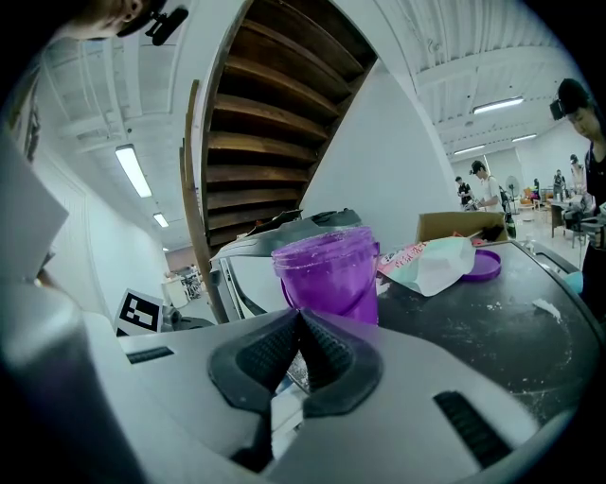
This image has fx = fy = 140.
i need the depth for the surface at [237, 164]
Measure in m.

1.16

Let me know the depth of the surface at [358, 126]. Measure in m.

1.17

Tell me if the surface at [218, 200] is beyond 2 m from the camera. True or false?

False

Who is nearer to the camera, the surface at [185, 240] or the surface at [187, 206]?

surface at [187, 206]

